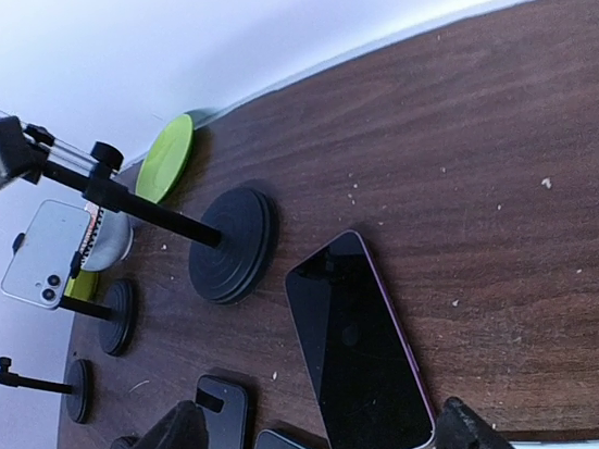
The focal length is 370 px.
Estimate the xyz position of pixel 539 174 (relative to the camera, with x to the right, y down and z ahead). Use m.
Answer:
(0.138, -0.029, 0.180)

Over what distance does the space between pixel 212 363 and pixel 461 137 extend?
27.4cm

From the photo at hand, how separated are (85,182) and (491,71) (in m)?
0.302

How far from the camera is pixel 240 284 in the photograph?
0.298m

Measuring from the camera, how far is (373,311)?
8.56 inches

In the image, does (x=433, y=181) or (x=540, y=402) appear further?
(x=433, y=181)

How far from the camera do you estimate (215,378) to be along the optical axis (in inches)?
11.41

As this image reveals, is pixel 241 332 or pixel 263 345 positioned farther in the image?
pixel 241 332

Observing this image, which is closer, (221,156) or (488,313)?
(488,313)

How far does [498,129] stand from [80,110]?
0.640 metres

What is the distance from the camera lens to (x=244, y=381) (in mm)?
279

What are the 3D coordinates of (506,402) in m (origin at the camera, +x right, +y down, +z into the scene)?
(0.105, 0.091, 0.152)

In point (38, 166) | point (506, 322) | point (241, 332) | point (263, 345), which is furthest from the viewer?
point (241, 332)

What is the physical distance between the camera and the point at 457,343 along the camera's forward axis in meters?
0.183

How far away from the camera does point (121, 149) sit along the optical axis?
2.223 ft

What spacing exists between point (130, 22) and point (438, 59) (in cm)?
34.1

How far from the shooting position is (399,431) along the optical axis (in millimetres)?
178

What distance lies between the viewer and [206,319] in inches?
13.26

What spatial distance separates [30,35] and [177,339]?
460 mm

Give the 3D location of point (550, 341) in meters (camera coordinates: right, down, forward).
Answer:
(0.125, 0.059, 0.149)

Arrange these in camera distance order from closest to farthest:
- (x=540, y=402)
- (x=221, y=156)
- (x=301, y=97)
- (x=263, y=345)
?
1. (x=540, y=402)
2. (x=263, y=345)
3. (x=301, y=97)
4. (x=221, y=156)

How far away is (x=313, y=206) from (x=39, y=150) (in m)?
0.209

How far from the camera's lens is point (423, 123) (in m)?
0.248
